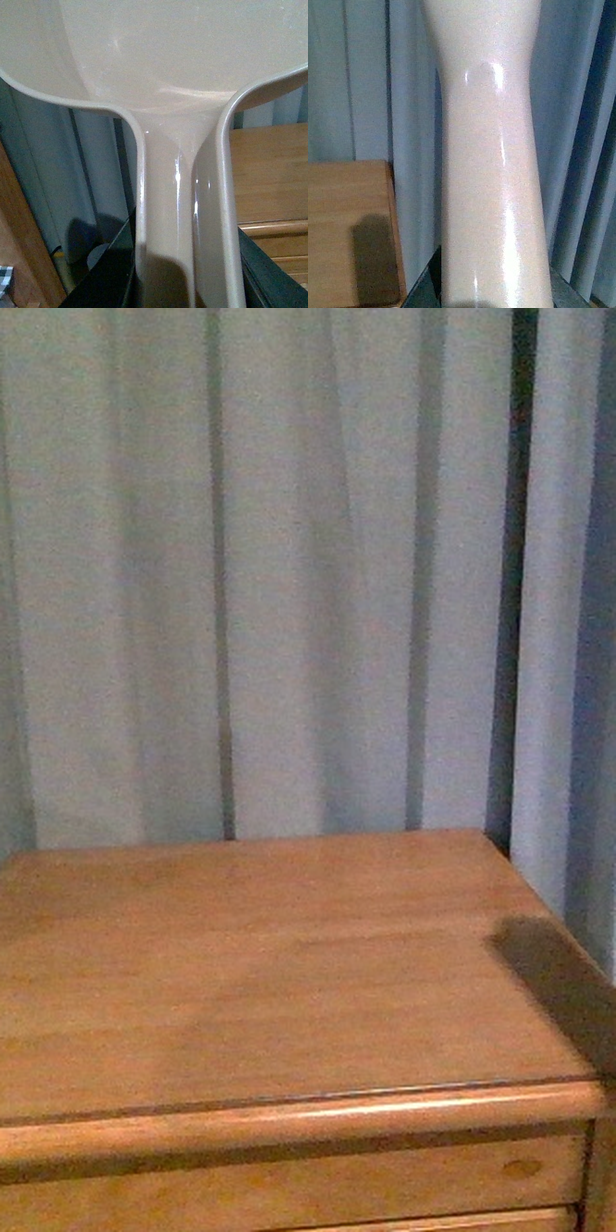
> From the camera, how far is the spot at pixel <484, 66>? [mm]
92
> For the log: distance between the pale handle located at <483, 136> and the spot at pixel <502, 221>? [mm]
20
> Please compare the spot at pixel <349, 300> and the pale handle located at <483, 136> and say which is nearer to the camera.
pale handle located at <483, 136>
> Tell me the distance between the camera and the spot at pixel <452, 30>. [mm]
97
